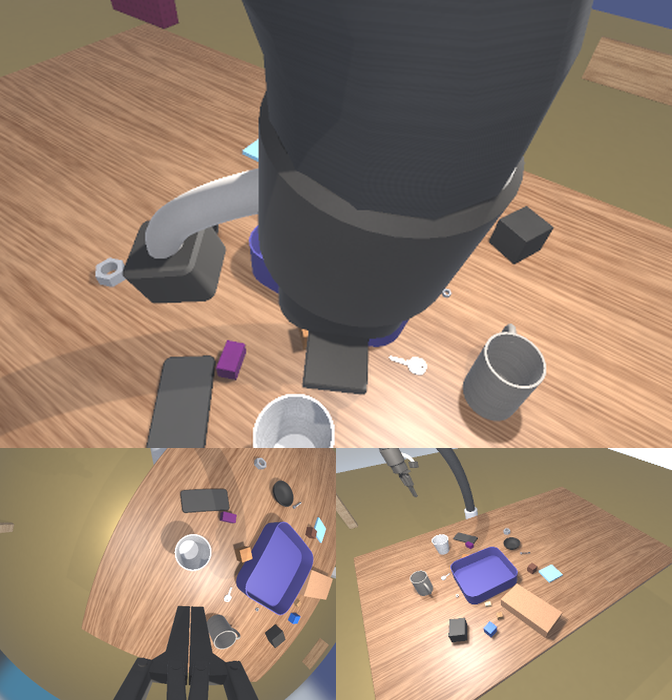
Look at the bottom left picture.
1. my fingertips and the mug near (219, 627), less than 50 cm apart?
Yes
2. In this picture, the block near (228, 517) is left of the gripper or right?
Right
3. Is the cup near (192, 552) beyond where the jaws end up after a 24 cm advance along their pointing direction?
Yes
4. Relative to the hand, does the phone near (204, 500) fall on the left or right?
Right
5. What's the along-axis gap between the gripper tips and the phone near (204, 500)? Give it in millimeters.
343 mm
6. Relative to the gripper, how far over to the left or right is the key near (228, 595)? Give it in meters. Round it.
0.12 m to the right
